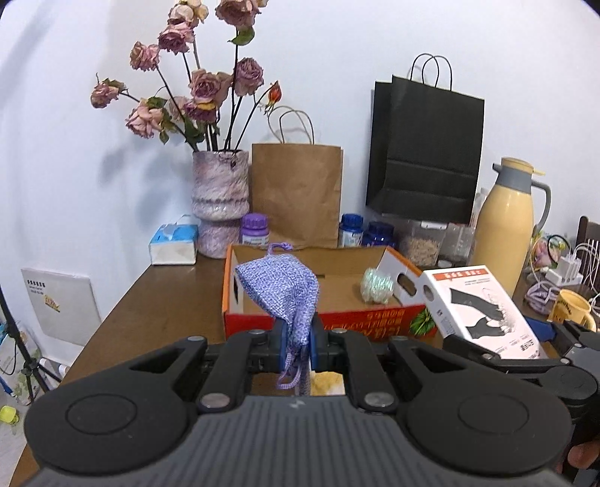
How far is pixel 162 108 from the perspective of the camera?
47.5cm

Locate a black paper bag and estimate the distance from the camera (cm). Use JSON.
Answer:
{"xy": [426, 150], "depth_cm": 55.9}

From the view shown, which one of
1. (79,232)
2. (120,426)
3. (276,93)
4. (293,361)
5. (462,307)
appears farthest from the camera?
(79,232)

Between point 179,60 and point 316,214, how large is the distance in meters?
0.531

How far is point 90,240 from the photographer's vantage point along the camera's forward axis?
698 mm

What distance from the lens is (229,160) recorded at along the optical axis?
53.8 cm

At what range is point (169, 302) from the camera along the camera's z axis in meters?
0.441

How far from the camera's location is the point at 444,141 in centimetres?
55.0

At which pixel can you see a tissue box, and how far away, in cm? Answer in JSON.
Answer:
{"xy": [173, 245], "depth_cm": 55.5}

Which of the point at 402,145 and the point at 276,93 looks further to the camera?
the point at 402,145

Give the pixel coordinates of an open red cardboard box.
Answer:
(326, 322)

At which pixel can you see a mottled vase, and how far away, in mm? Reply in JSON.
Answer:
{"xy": [220, 204], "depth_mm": 564}

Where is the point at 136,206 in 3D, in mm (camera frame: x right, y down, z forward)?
(-448, -121, 675)

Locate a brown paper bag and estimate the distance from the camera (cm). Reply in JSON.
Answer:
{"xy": [297, 195], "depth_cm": 61.7}

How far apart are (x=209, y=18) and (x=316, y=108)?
380mm

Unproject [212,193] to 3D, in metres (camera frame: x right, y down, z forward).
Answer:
(-0.177, -0.117, 0.551)

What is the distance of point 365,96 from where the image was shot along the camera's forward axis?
0.606 m

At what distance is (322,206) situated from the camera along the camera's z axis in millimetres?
628

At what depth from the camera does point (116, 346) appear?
0.318m

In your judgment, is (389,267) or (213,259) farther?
(213,259)

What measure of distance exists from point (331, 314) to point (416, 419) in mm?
289

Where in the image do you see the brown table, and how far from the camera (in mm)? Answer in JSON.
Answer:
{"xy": [150, 311], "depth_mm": 407}

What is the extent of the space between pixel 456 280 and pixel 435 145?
0.456m
